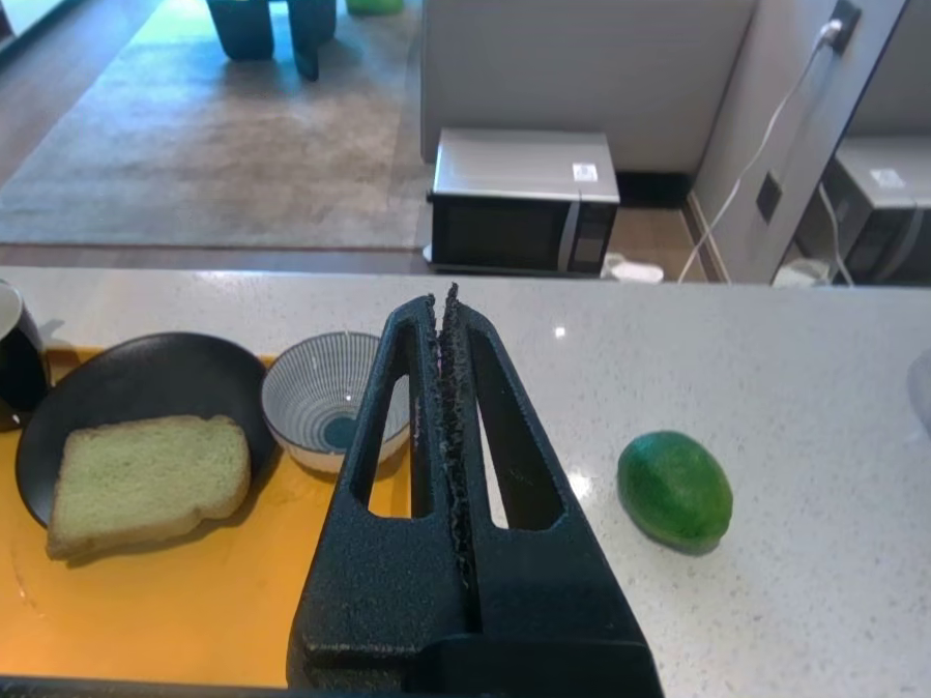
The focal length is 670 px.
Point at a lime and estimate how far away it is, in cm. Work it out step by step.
Position in the image: (675, 491)
Endpoints: (642, 531), (709, 451)
Span in the image = √((709 − 642)² + (531 − 451)²) = 104 px
True span ≈ 6.8 cm
Distance = focal length × true span ÷ span in the image = 670 × 6.8 ÷ 104 = 43.8 cm
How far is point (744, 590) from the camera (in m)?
0.43
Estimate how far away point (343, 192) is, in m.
2.30
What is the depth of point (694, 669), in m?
0.40
